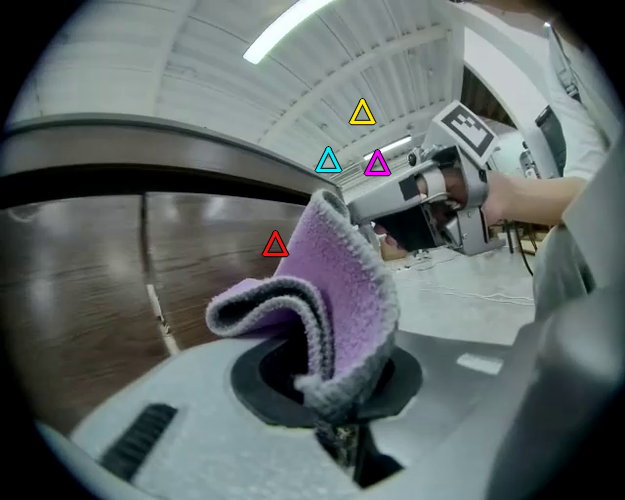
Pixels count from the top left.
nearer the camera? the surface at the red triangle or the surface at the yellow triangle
surface at the red triangle
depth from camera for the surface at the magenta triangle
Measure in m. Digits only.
4.09
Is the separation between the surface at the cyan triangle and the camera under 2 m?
No
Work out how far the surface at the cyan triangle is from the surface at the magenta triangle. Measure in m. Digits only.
1.73
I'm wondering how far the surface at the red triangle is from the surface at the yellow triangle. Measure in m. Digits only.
3.27
